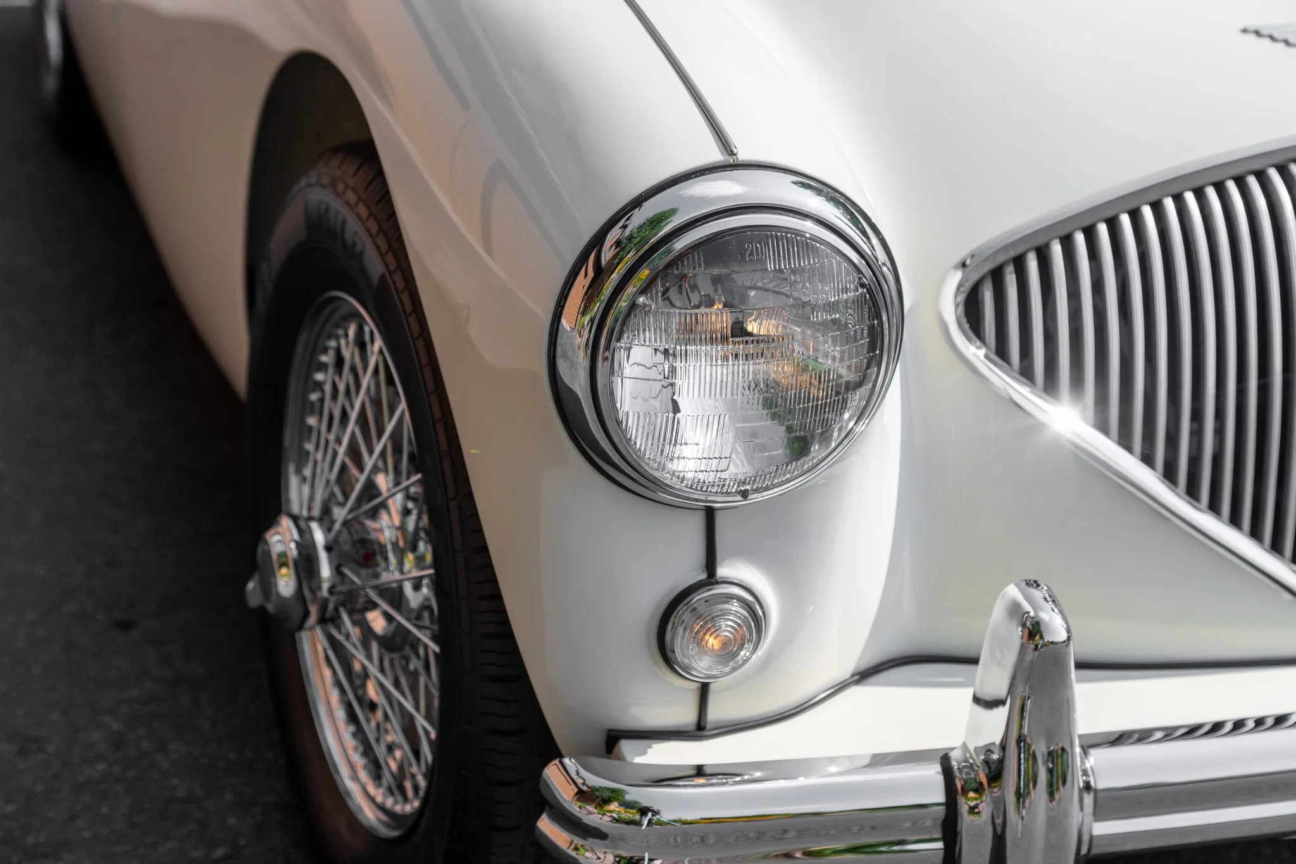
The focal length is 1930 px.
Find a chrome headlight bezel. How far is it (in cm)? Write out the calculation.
Position in the image: (656, 247)
Endpoints: (555, 398), (848, 199)
Size in pixels = sqrt((848 - 555)^2 + (398 - 199)^2) = 354 px
Real size ≈ 20.1 cm
Distance from the camera = focal length * real size / size in pixels = 1930 * 20.1 / 354 = 109.6 cm
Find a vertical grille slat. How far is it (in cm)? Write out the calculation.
Position in the image: (1274, 357)
Endpoints: (1253, 176), (1272, 539)
Size in pixels = sqrt((1272 - 1253)^2 + (539 - 176)^2) = 363 px
Real size ≈ 23.7 cm
Distance from the camera = focal length * real size / size in pixels = 1930 * 23.7 / 363 = 126.0 cm
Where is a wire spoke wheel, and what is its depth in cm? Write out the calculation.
Position in the image: (364, 566)
Endpoints: (333, 294), (392, 834)
Size in pixels = sqrt((392 - 333)^2 + (834 - 294)^2) = 543 px
Real size ≈ 41.6 cm
Distance from the camera = focal length * real size / size in pixels = 1930 * 41.6 / 543 = 147.9 cm
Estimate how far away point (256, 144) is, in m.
1.57
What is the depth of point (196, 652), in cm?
177.6
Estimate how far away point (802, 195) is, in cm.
110.2
